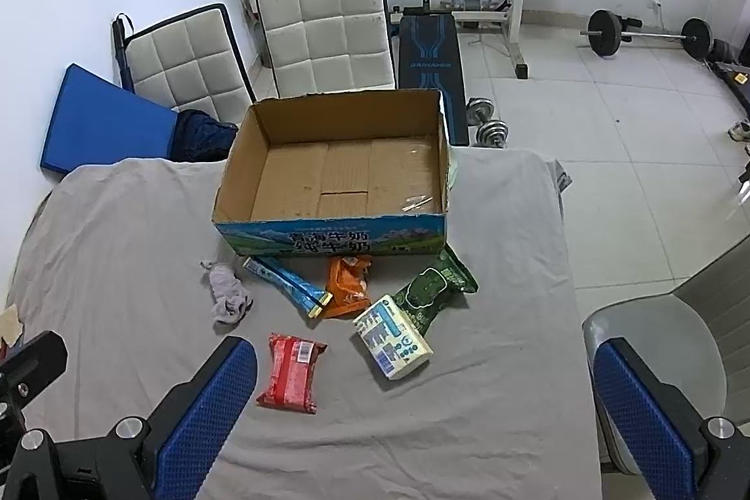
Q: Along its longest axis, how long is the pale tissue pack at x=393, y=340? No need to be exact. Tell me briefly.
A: Around 123 mm, longest side.
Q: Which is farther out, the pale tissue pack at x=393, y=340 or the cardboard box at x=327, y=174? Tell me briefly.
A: The farther one is the cardboard box.
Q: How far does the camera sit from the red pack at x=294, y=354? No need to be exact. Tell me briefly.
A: Estimated at 610 mm.
